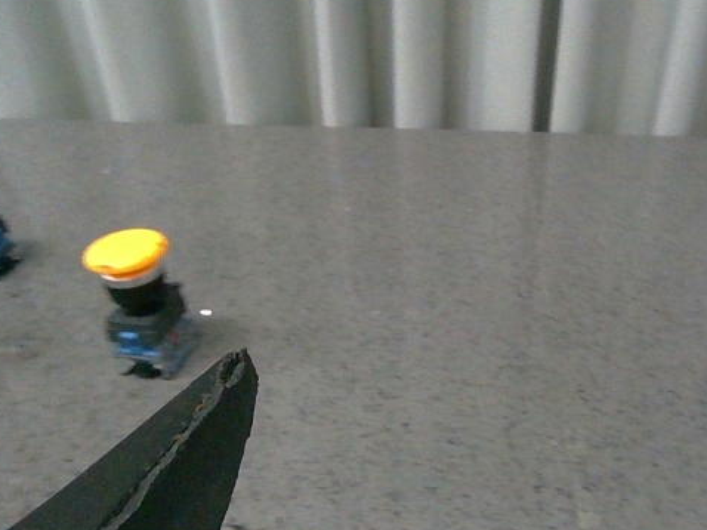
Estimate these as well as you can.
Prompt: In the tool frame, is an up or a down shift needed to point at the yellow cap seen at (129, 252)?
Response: Move the gripper down.

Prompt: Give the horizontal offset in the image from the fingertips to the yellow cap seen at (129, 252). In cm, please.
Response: 15.1 cm left, more or less.

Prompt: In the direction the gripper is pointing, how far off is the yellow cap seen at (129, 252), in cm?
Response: 16.1 cm more.

